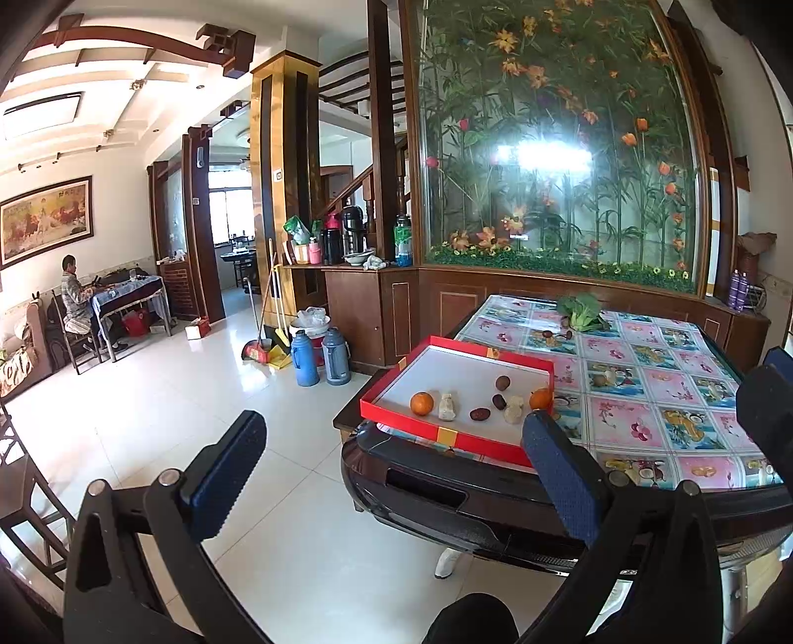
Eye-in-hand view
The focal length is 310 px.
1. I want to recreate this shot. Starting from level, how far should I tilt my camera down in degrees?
around 21°
